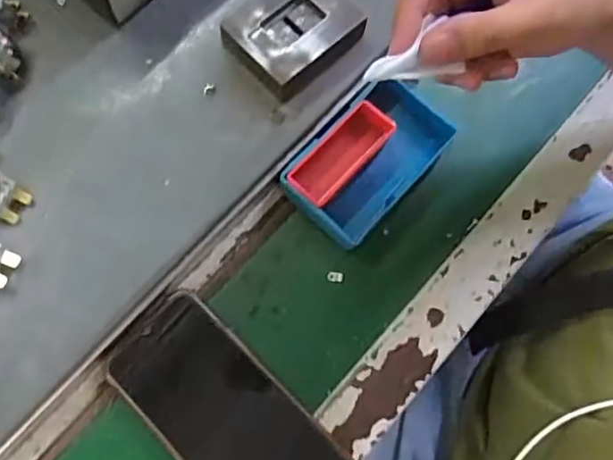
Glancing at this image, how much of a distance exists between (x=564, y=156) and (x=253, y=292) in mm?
249

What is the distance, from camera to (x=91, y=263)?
0.374m

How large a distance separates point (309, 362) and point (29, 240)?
0.666ft

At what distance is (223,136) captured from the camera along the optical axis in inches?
15.93

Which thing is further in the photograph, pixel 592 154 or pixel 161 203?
pixel 592 154

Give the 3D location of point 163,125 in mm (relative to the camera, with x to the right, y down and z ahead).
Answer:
(-101, -74, 403)

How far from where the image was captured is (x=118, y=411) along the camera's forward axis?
0.374 meters

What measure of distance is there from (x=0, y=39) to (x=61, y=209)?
0.408ft

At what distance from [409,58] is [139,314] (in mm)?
230

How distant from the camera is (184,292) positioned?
386mm

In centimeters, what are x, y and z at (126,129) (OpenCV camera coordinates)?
(-12.7, -7.1, 39.9)

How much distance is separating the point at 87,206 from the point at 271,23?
179 mm

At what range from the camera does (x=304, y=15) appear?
40.3cm

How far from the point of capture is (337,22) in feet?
1.284

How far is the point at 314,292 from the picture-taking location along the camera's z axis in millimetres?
410

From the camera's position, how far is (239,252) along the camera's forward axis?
41.1 centimetres

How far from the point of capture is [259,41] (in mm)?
391

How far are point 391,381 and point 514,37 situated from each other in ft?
0.741

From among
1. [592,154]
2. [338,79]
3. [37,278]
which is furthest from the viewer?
[592,154]

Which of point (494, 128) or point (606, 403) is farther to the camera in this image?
point (494, 128)

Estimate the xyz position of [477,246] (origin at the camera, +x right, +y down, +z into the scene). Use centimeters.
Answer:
(11.8, 1.0, 42.4)

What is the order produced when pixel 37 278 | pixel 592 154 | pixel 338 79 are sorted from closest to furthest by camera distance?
pixel 37 278
pixel 338 79
pixel 592 154
